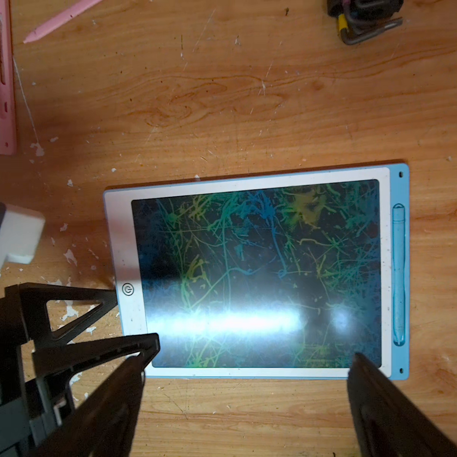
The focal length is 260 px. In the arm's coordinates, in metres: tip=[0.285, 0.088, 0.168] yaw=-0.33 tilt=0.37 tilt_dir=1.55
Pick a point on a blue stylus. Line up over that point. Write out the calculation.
Blue stylus: at (397, 273)
Where the gripper would land: (269, 263)
Error right in the picture ≈ 0.117 m
Error up in the picture ≈ -0.004 m
Picture right, in the arm's axes = (cos(yaw), sin(yaw)) = (cos(-0.33), sin(-0.33)) = (0.946, -0.324)
Picture up, in the arm's axes = (-sin(yaw), cos(yaw)) = (0.324, 0.946)
Move = error right × picture right + error up × picture up = 0.117 × (0.946, -0.324) + (-0.004) × (0.324, 0.946) = (0.109, -0.042) m
Target = tip + move = (0.285, 0.088) + (0.109, -0.042) = (0.394, 0.046) m
Length of the move = √(0.109² + (-0.042)²) = 0.117 m
Lined up already (within 0.02 m)? 0.117 ≥ 0.02, so no
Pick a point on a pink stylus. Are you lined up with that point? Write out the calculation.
Pink stylus: at (58, 19)
Where the gripper would land: (269, 263)
Error right in the picture ≈ -0.200 m
Error up in the picture ≈ 0.214 m
Picture right, in the arm's axes = (cos(yaw), sin(yaw)) = (cos(-0.33), sin(-0.33)) = (0.946, -0.324)
Picture up, in the arm's axes = (-sin(yaw), cos(yaw)) = (0.324, 0.946)
Move = error right × picture right + error up × picture up = -0.200 × (0.946, -0.324) + 0.214 × (0.324, 0.946) = (-0.120, 0.267) m
Target = tip + move = (0.285, 0.088) + (-0.120, 0.267) = (0.165, 0.355) m
Length of the move = √((-0.120)² + 0.267²) = 0.293 m
Lined up (within 0.02 m)? 0.293 ≥ 0.02, so no
